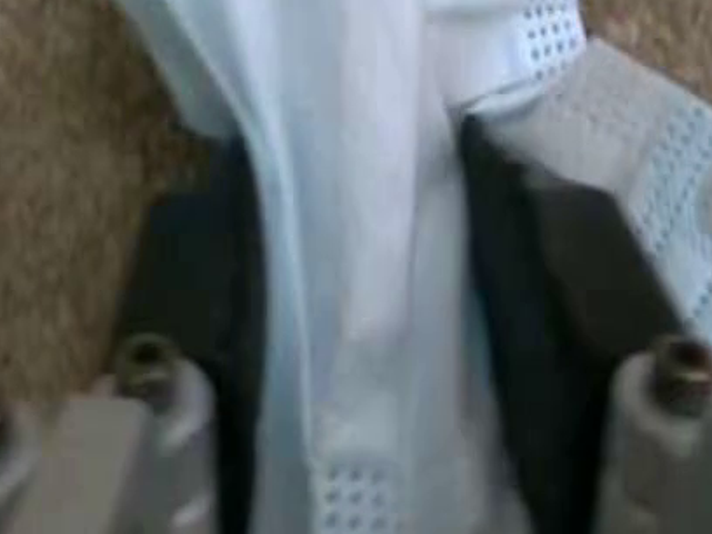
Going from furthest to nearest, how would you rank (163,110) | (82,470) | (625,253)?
(163,110)
(625,253)
(82,470)

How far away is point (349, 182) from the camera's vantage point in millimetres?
118

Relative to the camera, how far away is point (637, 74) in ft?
0.46

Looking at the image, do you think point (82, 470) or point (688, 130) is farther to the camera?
point (688, 130)

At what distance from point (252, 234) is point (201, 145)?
1.41 inches

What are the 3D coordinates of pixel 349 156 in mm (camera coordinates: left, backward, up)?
(1, -118, 12)

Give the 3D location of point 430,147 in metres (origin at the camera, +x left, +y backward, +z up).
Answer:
(-0.010, -0.123, 0.013)

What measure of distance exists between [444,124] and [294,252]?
0.03m

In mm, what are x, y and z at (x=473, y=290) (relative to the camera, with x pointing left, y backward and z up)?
(-16, -120, -2)

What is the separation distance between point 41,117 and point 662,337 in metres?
0.10

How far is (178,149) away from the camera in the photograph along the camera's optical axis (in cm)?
13.8

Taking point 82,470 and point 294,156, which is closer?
point 82,470

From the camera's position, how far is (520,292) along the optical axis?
101 millimetres

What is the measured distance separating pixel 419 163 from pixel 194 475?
0.05 meters

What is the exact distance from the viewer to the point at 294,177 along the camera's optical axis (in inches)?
4.65

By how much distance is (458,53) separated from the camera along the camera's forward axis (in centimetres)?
12.8

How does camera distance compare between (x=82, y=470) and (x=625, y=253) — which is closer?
(x=82, y=470)

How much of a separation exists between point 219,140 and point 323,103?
0.64 inches

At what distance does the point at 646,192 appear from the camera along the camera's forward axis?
135mm

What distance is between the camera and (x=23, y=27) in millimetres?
134

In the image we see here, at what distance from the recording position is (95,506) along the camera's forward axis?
0.07 metres

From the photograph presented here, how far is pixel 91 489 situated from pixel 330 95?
0.06 meters

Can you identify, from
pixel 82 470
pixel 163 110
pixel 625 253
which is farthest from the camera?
pixel 163 110
